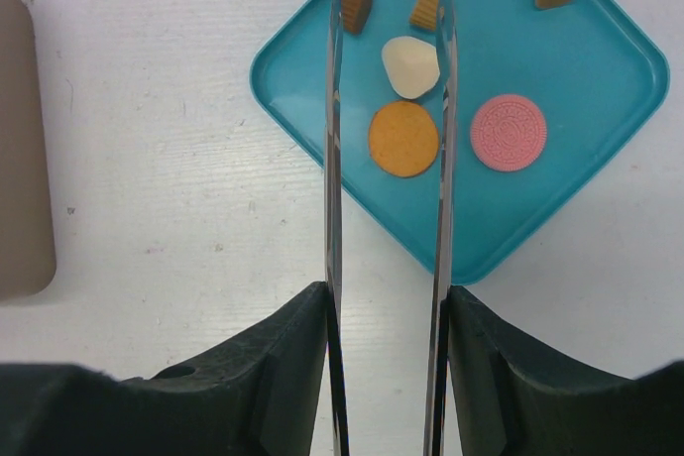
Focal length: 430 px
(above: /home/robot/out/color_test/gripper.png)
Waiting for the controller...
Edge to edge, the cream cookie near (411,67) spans 1.1 inches.
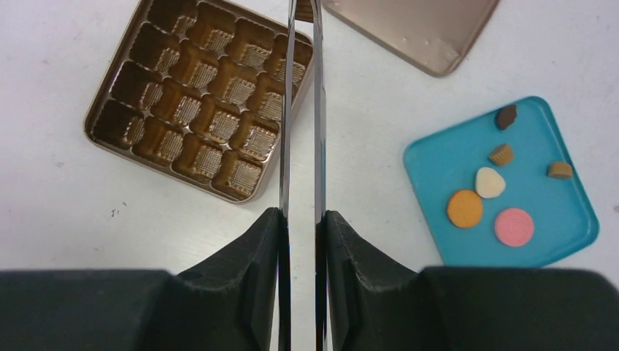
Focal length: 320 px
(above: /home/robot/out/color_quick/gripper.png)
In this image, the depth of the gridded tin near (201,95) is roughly 13.9 inches.
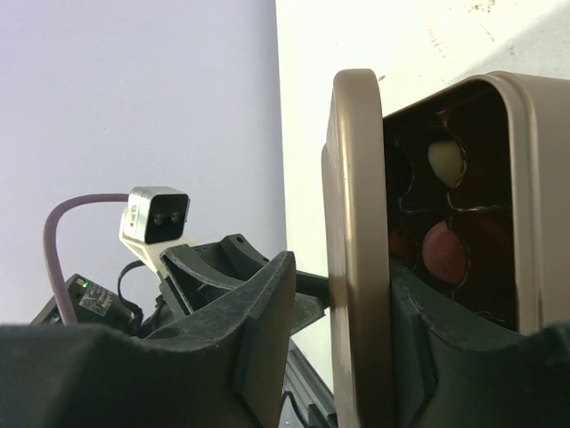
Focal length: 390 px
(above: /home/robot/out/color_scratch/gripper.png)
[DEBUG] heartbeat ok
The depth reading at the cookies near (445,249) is 7.3 inches.
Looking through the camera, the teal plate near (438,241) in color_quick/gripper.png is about 14.3 inches away.
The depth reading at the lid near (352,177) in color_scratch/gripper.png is 4.5 inches.
